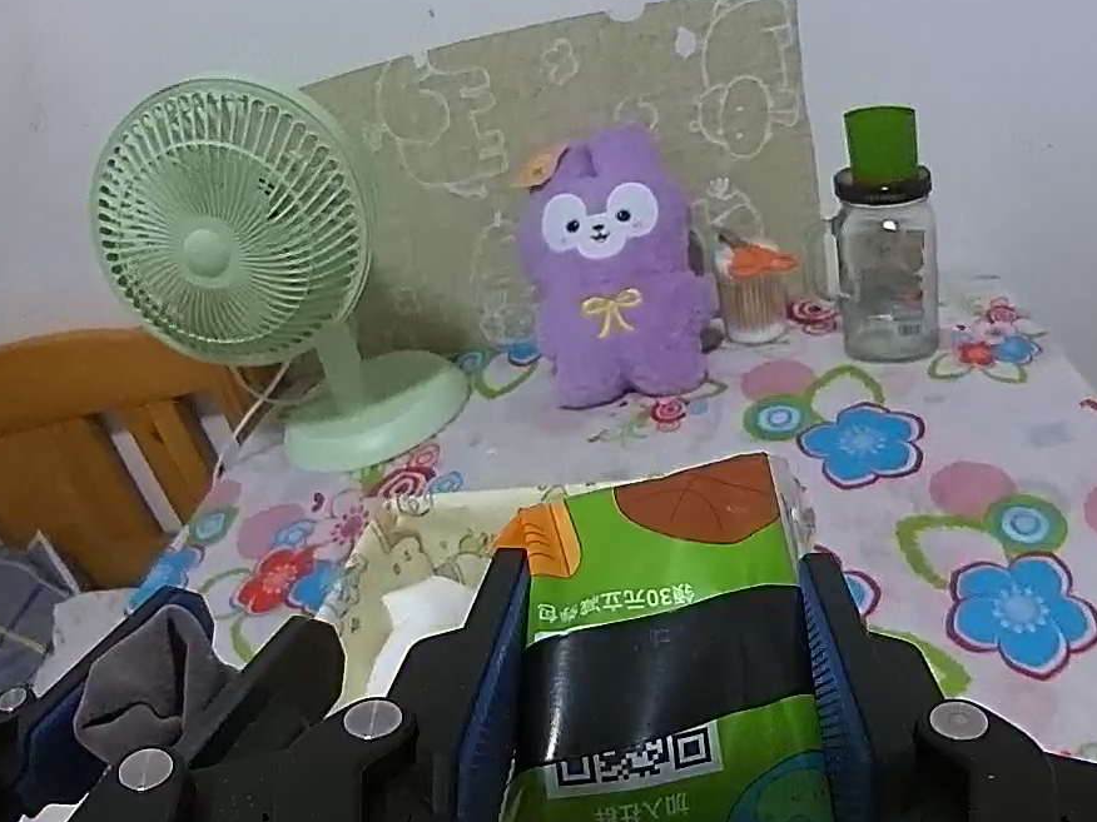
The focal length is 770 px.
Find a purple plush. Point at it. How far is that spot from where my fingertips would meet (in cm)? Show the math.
Where the fingertips would meet: pixel (670, 591), depth ≈ 12.9 cm
Purple plush: pixel (624, 309), depth ≈ 56.7 cm
Forward = object depth - fingertip depth = 56.7 - 12.9 = 43.8 cm
Right of the fingertips ≈ -3.0 cm
Down from the fingertips ≈ -8.7 cm
Total distance = √(forward² + right² + down²) = √(43.8² + (-3.0)² + (-8.7)²) = 44.8 cm
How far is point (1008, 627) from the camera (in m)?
0.34
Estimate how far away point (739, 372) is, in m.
0.60
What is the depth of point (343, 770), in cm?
6.7
